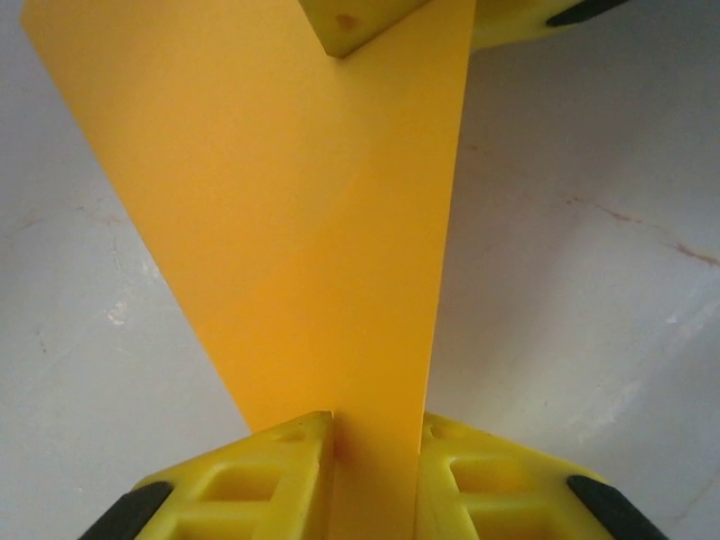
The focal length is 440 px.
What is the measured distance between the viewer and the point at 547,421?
0.324 ft

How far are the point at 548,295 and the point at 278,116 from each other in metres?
0.075

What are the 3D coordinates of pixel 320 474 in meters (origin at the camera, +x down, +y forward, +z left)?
(0.034, 0.073, 0.007)

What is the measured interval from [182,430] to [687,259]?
0.127 metres

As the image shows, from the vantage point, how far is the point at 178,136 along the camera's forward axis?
4.40 inches

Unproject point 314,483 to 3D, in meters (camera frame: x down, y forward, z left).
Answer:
(0.033, 0.068, 0.007)

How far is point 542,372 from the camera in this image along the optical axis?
0.325ft

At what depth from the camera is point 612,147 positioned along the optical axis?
0.097 metres

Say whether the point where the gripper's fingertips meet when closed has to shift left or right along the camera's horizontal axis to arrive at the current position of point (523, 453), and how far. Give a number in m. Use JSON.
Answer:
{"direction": "right", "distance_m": 0.025}

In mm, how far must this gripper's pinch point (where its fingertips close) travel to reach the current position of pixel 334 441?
8

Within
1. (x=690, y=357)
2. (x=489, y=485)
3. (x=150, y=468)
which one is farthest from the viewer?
(x=150, y=468)

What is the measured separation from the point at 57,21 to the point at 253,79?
2.59 inches

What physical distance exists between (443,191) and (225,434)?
8.2 cm

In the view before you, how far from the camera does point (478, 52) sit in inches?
4.02

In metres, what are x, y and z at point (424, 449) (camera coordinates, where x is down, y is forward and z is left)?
(0.030, 0.073, -0.011)

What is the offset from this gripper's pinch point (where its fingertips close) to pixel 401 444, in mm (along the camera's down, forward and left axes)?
(-1, -9, -6)

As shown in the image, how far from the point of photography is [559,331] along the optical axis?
9.9cm

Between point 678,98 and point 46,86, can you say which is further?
point 46,86

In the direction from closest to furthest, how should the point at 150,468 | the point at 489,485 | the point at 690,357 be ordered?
1. the point at 489,485
2. the point at 690,357
3. the point at 150,468

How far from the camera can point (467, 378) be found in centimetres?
10.2

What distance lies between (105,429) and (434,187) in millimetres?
109

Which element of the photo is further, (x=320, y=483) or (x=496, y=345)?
(x=496, y=345)

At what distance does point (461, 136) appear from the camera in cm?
10.3

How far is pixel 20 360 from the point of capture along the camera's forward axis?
12.6 cm

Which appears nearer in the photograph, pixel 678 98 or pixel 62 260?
pixel 678 98

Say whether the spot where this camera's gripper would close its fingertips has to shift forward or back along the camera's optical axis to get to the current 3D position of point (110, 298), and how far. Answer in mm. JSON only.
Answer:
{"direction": "forward", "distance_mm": 27}
